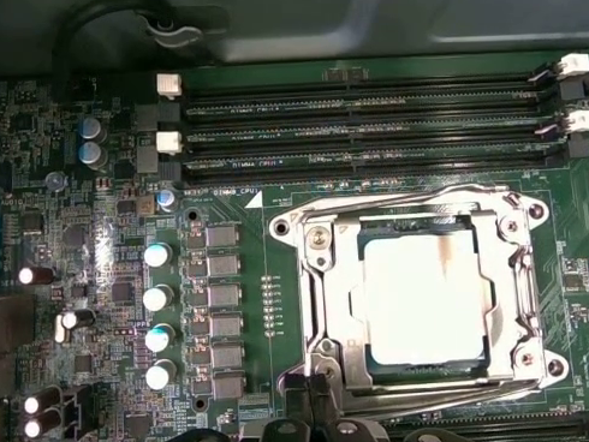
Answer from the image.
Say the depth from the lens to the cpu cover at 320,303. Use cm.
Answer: 16.7 cm
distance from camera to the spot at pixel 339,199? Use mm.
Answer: 174 mm
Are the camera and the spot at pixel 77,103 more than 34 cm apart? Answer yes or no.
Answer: No
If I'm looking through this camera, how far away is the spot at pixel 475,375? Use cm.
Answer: 16.7 cm
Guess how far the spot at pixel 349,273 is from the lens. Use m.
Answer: 0.167 m
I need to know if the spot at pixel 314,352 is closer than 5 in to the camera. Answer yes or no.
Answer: No
